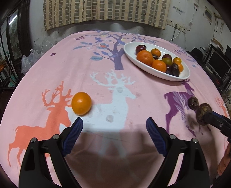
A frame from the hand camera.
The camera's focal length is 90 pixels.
Input: Could you figure out which of the table at (71,60) and the loose orange at (81,103) is farther away?
Output: table
Input: What distance is the point at (138,123) from the camera at (centimetres)? A rough figure will do.
Output: 14
Input: Next: the point at (164,79) or the point at (181,75), which is closer to the camera?
Output: point at (164,79)
Input: Is the point at (73,62) more in the foreground than the point at (57,88)? Write 1 for yes and 0 for no.
Output: 0
Input: Distance, the table at (71,60) to the loose orange at (81,103) (centimetres)? A rough figure will do.
Output: 19
Input: what depth is the point at (151,76) at
[centimetres] A rough figure will do.
Output: 22
Input: What's the depth of the point at (126,65) in this frame (centimetres)? A rough figure will do.
Output: 24
